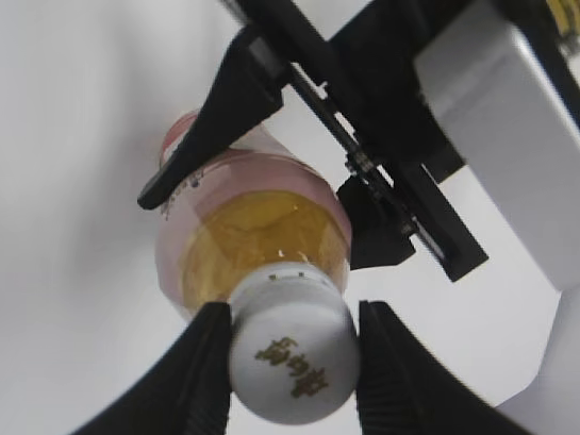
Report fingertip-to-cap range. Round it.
1 centimeter
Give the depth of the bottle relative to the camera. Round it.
11 centimeters
